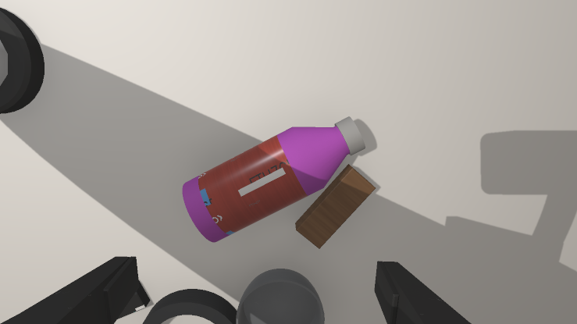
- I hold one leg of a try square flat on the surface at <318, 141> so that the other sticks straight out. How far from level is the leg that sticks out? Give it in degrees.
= 49
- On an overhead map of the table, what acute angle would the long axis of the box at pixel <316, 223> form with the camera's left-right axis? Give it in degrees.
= 49
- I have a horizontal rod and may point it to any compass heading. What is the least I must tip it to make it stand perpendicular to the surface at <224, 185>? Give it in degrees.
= 58
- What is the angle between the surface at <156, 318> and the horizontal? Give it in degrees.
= 0
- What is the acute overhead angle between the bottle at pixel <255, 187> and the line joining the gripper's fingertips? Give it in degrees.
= 29
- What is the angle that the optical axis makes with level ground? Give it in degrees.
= 80
